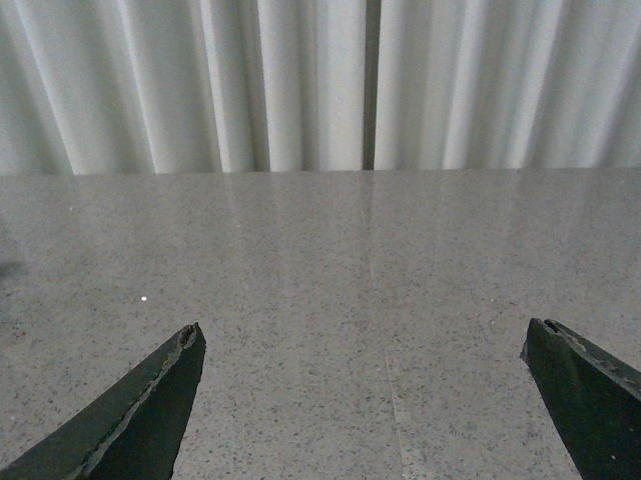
1. Figure out whether the spot at (335,427) or the spot at (88,221) is nearer the camera. Tell me briefly.
The spot at (335,427) is nearer the lens.
2. depth of the spot at (252,458)
In inches, please. Tell me briefly.
Maybe 9.4 inches.
3. Measure the spot at (226,71) to the spot at (501,372), straight line. In inches, please. Tell me briefly.
Best guess: 22.1 inches.
4. Range to the spot at (102,267) in inches? Tell me briefly.
Close to 16.7 inches.
